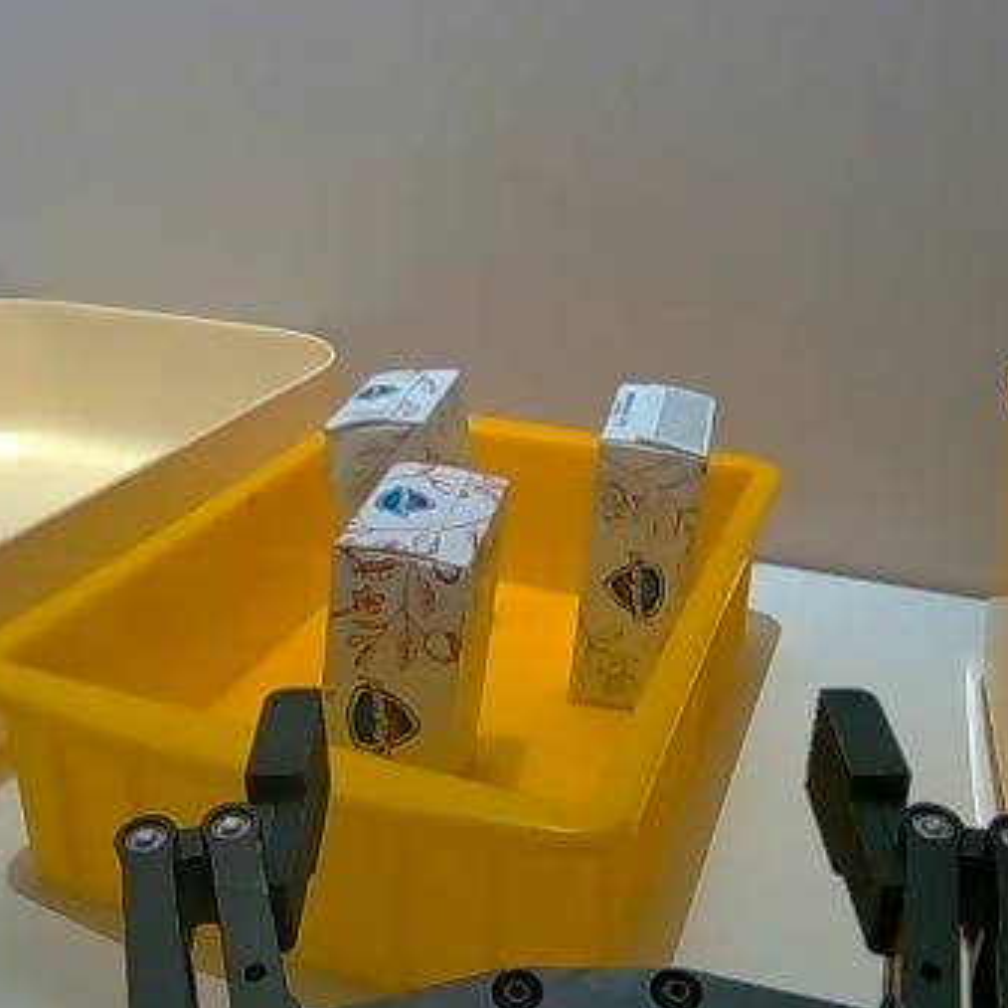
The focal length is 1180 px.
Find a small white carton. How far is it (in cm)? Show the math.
Location: (651, 484)
Edge pixels: (623, 704), (662, 384)
Apparent size = sqrt((662 - 623)^2 + (704 - 384)^2) = 322 px
Physical size: about 11.1 cm
Distance = focal length * physical size / apparent size = 1180 * 11.1 / 322 = 40.7 cm
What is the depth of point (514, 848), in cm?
24.5
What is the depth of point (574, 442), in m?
0.467
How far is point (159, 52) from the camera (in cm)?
55.0
